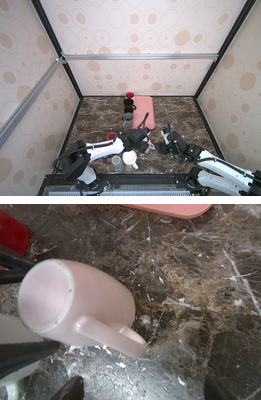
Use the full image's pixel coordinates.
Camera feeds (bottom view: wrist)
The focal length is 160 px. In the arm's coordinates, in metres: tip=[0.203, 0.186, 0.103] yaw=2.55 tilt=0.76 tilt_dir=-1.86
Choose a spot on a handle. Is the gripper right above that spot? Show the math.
Handle: at (113, 335)
Going straight down, the gripper lands at: (163, 361)
Error right in the image ≈ -0.029 m
Error up in the image ≈ 0.027 m
Image right, in the arm's axes = (cos(yaw), sin(yaw)) = (cos(2.55), sin(2.55)) = (-0.830, 0.558)
Image up, in the arm's axes = (-sin(yaw), cos(yaw)) = (-0.558, -0.830)
Move = error right × image right + error up × image up = -0.029 × (-0.830, 0.558) + 0.027 × (-0.558, -0.830) = (0.009, -0.039) m
New position = tip + move = (0.203, 0.186) + (0.009, -0.039) = (0.212, 0.147) m
Length of the move = √(0.009² + (-0.039)²) = 0.040 m
Lined up (within 0.02 m)? 0.040 ≥ 0.02, so no
